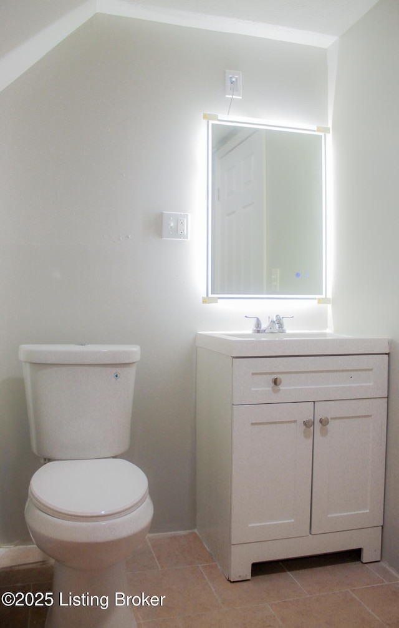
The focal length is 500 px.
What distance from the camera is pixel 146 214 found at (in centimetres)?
203

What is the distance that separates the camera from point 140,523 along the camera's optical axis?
129 centimetres

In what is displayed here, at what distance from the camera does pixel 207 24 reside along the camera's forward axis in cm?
208

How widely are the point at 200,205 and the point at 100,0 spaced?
859 millimetres

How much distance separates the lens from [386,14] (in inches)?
72.2

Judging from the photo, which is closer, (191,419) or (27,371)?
(27,371)

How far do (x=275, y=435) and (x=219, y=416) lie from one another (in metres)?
0.21

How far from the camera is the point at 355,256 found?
6.77ft

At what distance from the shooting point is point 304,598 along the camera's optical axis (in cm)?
161

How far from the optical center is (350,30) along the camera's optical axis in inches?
81.4

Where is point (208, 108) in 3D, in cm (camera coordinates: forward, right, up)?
(210, 4, 86)

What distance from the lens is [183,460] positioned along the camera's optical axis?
6.86ft

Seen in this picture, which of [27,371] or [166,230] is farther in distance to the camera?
[166,230]

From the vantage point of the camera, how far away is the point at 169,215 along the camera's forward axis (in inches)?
80.1

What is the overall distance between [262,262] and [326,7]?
3.37ft

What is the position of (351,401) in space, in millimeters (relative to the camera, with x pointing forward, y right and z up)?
(1794, 549, -315)

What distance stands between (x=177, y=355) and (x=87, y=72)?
118 centimetres

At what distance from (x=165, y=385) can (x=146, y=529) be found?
80 cm

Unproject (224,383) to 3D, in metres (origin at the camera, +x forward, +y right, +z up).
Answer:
(1.73, 0.09, -0.24)

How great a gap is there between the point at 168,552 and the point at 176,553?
0.03m

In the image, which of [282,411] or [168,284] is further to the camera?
[168,284]
